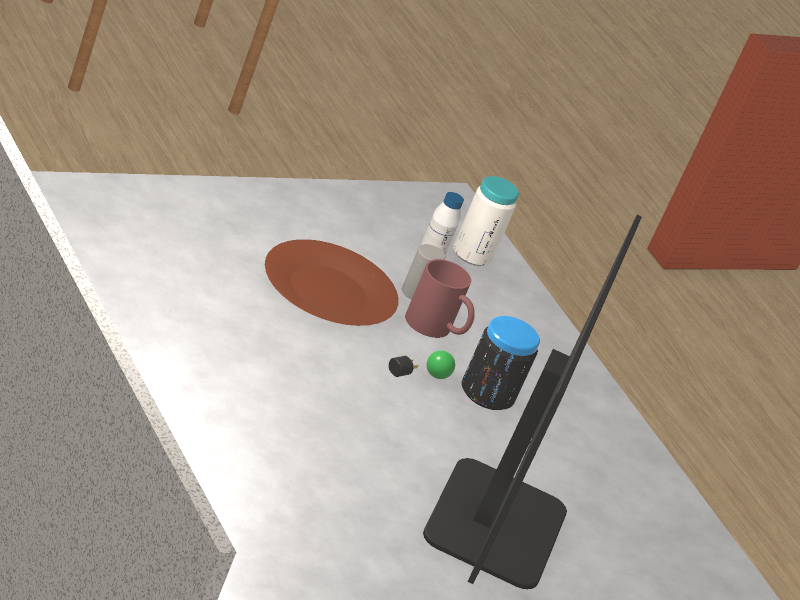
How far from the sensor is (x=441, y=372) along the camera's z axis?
3.408 metres

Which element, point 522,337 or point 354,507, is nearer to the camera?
point 354,507

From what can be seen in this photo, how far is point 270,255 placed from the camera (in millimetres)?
3516

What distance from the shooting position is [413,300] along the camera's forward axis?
351.5cm

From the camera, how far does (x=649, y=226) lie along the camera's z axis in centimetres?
551.8

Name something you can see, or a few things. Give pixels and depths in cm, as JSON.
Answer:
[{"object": "monitor", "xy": [487, 488], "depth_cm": 323.6}, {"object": "jar", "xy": [486, 221], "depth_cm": 367.8}]

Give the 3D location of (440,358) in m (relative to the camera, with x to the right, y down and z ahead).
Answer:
(0.060, 0.086, 3.407)

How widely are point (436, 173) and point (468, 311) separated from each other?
1926mm

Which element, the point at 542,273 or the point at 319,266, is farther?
the point at 542,273

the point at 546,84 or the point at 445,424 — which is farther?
the point at 546,84

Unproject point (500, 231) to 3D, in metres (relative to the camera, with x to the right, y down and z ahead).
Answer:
(0.161, -0.109, 3.697)

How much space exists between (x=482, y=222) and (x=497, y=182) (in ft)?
0.226

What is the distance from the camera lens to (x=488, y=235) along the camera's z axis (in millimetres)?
3692

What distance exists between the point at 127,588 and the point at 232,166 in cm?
250.0

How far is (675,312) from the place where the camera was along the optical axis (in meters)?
5.232

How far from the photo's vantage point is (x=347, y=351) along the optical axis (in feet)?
11.192

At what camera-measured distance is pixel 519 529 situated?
3184 mm

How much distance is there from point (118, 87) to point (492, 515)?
2322 millimetres
